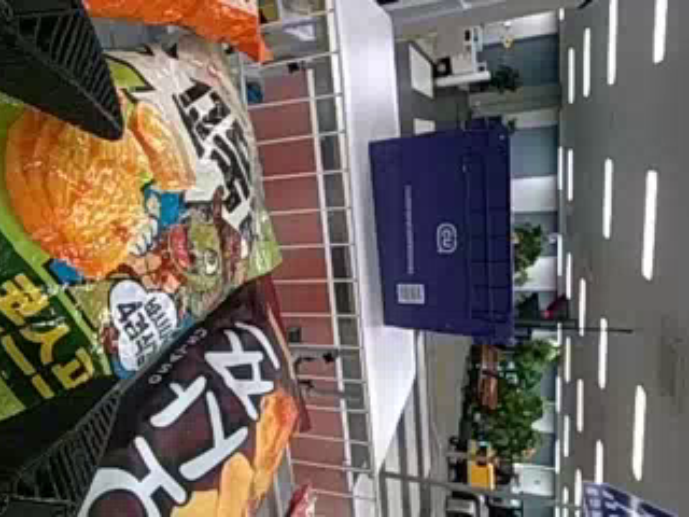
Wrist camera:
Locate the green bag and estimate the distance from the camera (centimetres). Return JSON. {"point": [100, 235], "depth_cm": 18}
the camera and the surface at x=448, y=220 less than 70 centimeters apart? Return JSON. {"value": false}
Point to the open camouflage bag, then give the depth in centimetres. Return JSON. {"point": null, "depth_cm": null}
